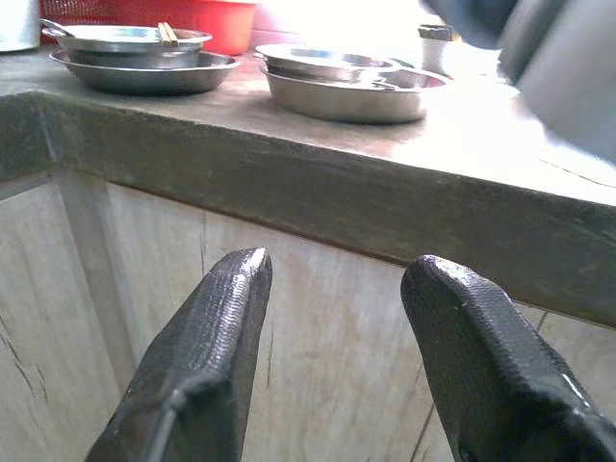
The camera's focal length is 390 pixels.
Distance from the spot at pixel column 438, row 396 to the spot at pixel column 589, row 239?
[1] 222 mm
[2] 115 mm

1

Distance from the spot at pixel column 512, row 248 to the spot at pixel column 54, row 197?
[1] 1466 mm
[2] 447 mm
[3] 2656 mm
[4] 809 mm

2

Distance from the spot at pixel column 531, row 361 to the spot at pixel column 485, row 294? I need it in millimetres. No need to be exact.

17 mm

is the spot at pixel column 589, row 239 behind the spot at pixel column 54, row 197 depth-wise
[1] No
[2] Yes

1

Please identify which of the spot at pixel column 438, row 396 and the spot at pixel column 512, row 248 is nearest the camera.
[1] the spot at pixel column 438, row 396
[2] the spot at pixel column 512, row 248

1

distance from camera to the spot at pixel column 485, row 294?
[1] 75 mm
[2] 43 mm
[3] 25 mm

1

